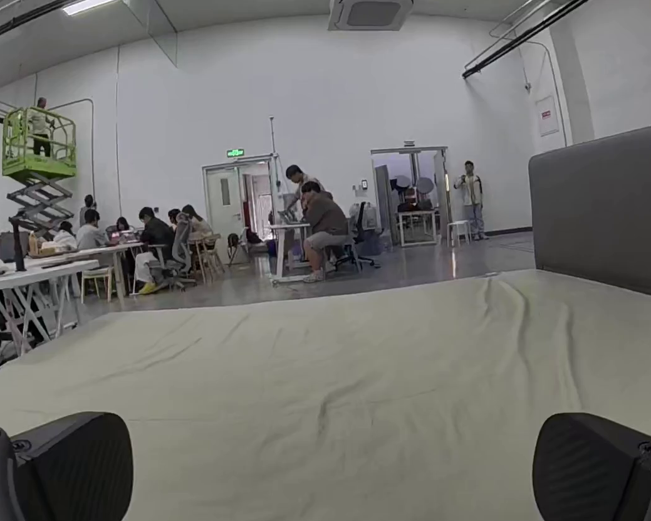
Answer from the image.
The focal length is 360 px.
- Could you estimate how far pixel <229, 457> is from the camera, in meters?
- 0.46m
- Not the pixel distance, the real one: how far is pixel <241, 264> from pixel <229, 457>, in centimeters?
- 676cm
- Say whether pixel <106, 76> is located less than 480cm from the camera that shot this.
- no
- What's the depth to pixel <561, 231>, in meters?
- 1.22m
